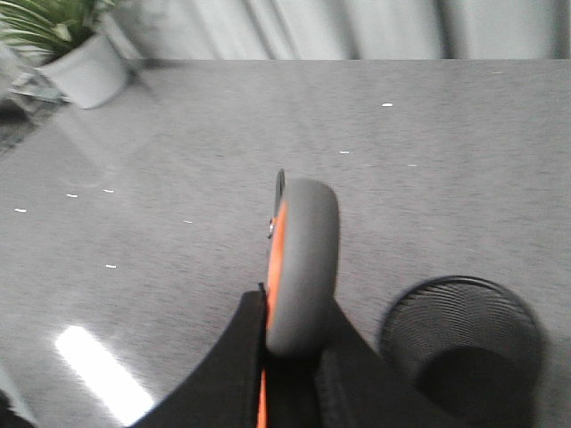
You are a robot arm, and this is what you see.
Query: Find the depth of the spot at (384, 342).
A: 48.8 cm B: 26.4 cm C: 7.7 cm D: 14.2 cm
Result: B: 26.4 cm
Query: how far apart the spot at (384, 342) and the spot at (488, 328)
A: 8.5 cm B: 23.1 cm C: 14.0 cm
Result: A: 8.5 cm
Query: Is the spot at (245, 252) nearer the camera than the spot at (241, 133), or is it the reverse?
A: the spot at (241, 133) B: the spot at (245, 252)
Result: B: the spot at (245, 252)
